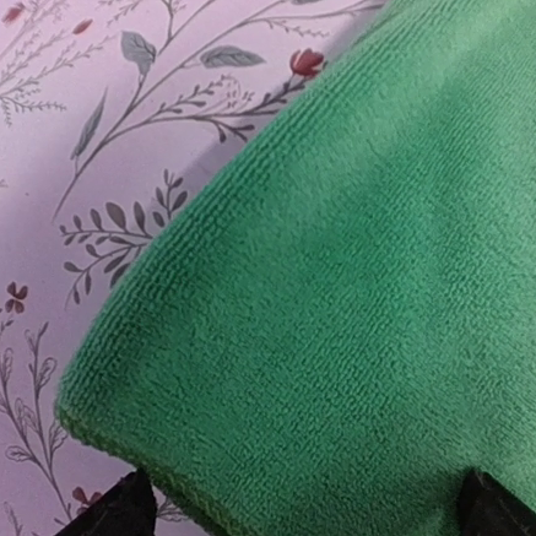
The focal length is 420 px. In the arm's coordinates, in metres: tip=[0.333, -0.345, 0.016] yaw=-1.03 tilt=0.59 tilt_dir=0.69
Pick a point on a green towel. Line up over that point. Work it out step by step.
Green towel: pixel (437, 280)
Spot straight below the gripper: (308, 499)
Error right in the picture ≈ 0.031 m
Error up in the picture ≈ 0.054 m
Picture right, in the arm's axes = (cos(yaw), sin(yaw)) = (cos(-1.03), sin(-1.03)) = (0.515, -0.857)
Picture up, in the arm's axes = (-sin(yaw), cos(yaw)) = (0.857, 0.515)
Move = error right × picture right + error up × picture up = 0.031 × (0.515, -0.857) + 0.054 × (0.857, 0.515) = (0.062, 0.001) m
New position = tip + move = (0.333, -0.345) + (0.062, 0.001) = (0.395, -0.344) m
Distance to move = √(0.062² + 0.001²) = 0.062 m
Lined up before moving (within 0.02 m)? 0.062 ≥ 0.02, so no
